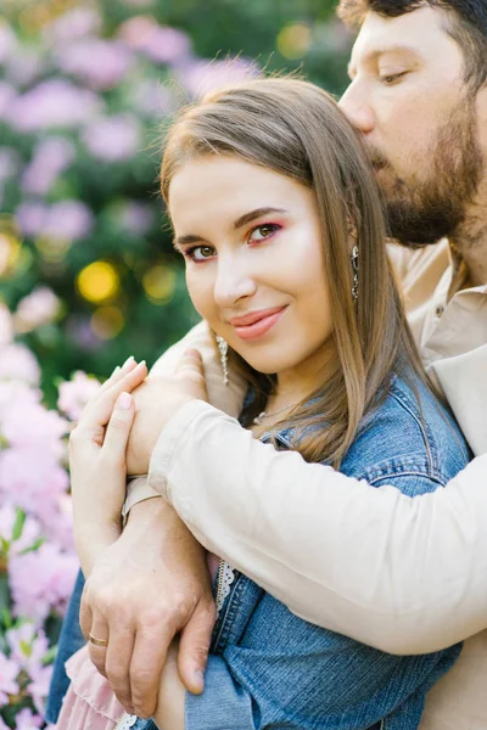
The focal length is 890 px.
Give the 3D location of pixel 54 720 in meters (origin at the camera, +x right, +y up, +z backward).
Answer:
(-0.45, -0.85, -2.14)

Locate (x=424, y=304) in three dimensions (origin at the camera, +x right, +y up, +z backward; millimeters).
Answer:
(493, 164, -2438)

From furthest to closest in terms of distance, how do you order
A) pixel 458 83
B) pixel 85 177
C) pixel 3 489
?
pixel 85 177 → pixel 3 489 → pixel 458 83

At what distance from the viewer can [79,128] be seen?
4293mm

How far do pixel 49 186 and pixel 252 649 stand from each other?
3.03 metres

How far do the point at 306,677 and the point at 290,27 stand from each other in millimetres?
4041

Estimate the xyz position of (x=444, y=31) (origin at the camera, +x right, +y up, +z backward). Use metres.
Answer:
(0.47, 0.78, -2.10)

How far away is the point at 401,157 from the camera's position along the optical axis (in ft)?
7.07

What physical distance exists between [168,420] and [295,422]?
272 millimetres

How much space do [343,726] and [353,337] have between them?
29.8 inches

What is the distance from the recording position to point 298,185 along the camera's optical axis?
1.84 meters

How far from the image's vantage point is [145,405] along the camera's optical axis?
1812 millimetres

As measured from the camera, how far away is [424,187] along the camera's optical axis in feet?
7.17

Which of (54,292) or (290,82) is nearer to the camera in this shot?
(290,82)

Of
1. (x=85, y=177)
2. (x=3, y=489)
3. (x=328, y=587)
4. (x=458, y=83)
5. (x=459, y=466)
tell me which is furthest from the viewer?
(x=85, y=177)

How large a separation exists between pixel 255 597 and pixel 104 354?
2.74 m

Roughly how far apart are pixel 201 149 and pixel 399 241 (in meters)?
0.68

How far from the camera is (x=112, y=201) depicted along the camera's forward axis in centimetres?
436

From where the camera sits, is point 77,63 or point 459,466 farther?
point 77,63

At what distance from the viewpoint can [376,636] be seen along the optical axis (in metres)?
1.42

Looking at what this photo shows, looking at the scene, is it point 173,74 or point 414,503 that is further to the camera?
point 173,74

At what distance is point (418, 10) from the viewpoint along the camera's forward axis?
211cm

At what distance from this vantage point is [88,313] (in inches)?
176
